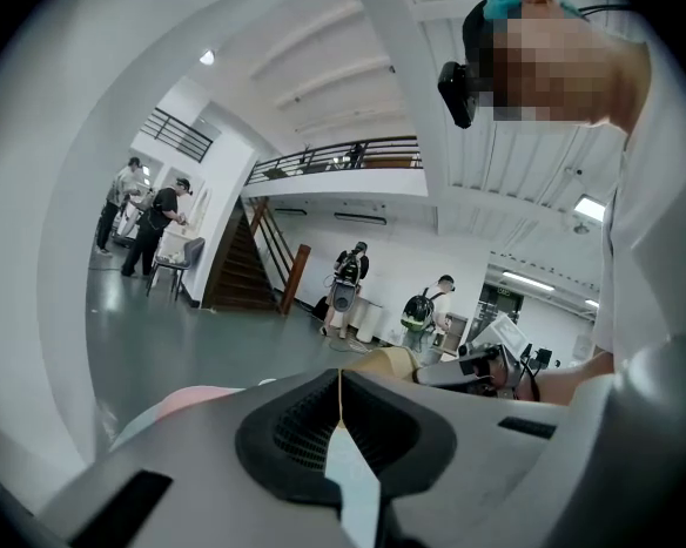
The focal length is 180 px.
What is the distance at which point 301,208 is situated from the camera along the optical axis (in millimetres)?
4675

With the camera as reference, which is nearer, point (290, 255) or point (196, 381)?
point (196, 381)

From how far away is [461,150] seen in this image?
1.528 metres

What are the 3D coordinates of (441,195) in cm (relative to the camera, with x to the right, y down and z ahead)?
(130.7, -106.3, 211.8)

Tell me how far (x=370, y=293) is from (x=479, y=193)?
100.57 inches

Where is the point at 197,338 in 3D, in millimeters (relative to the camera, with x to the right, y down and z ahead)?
(-1298, 566, 1260)

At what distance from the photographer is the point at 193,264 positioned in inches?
74.15

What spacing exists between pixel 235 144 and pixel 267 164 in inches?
140.28

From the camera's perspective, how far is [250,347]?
60.16 inches

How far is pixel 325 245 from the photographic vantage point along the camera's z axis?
4.335 m

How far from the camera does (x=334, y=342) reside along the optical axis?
260.7cm

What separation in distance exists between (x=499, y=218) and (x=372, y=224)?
243.5cm

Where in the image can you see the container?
(390, 362)

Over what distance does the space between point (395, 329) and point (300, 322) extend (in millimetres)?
1752

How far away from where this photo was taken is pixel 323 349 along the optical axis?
2201 mm

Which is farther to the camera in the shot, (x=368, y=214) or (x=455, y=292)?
(x=368, y=214)

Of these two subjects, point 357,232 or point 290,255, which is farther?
point 357,232

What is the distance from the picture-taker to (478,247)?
280.8cm
